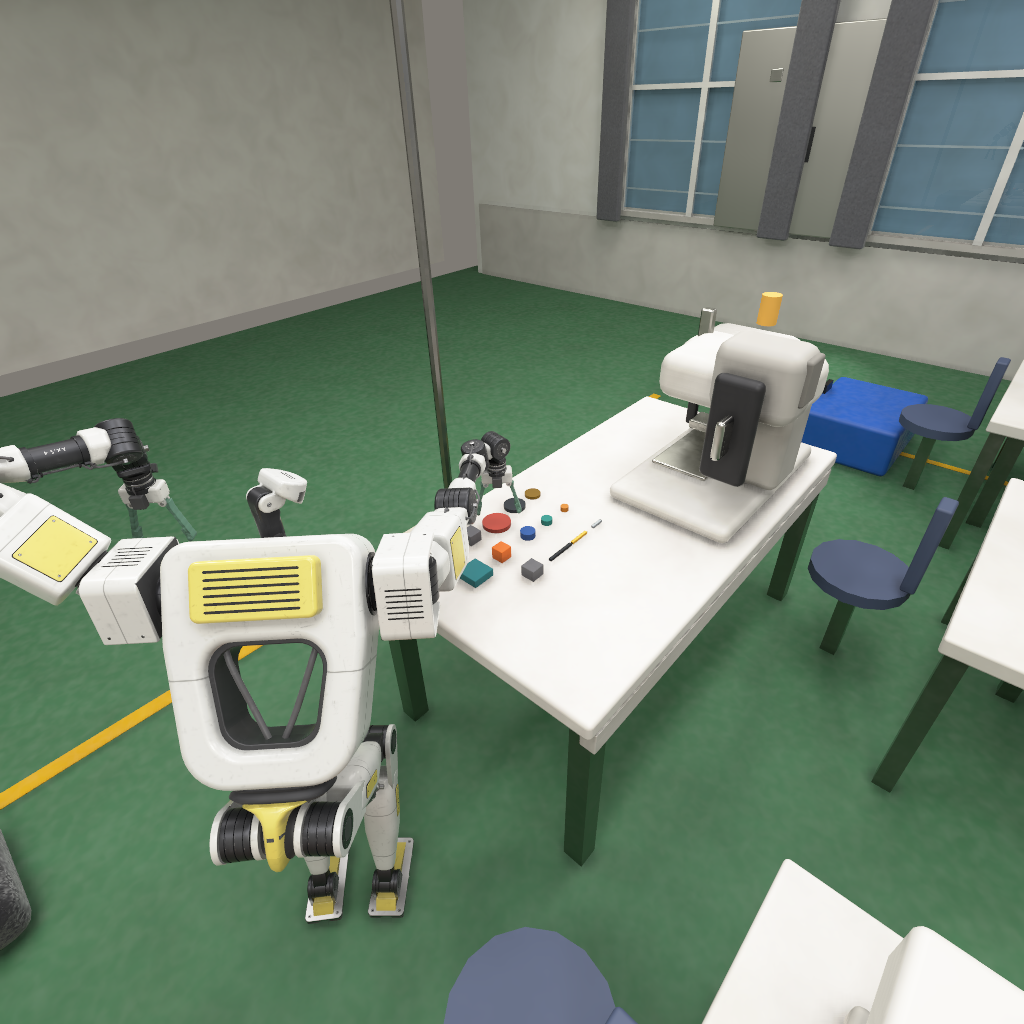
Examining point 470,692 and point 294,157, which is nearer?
point 470,692

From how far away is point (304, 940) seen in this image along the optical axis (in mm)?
1716

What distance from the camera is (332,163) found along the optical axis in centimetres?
699.3

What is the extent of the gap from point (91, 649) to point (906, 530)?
4.082 metres

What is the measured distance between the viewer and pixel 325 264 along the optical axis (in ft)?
24.255

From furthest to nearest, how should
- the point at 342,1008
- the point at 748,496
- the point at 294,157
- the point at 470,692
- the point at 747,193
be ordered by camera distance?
the point at 294,157, the point at 747,193, the point at 470,692, the point at 748,496, the point at 342,1008

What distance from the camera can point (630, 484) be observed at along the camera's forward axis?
2141 millimetres

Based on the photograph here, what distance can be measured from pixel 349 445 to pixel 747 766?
316.1cm

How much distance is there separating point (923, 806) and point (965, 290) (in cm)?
442.2

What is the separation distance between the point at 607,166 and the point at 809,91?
194.9 cm

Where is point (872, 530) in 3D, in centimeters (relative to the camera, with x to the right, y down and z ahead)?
(194.9, 10.0, 320.8)

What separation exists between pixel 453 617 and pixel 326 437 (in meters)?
2.942

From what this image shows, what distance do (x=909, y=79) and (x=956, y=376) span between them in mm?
2216

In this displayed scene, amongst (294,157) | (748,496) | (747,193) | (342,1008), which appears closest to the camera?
(342,1008)

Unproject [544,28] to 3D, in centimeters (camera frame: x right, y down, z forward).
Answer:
(33.0, -490.4, 602.0)

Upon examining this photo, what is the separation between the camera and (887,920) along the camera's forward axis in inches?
67.56

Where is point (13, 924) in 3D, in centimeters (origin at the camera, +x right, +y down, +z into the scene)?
(-141.5, 117.1, 168.5)

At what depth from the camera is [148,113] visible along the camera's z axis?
5548 millimetres

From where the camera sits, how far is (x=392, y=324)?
6.358m

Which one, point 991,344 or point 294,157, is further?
point 294,157

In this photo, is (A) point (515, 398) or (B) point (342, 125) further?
(B) point (342, 125)

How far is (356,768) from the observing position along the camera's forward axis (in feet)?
4.585

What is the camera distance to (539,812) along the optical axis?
6.569ft
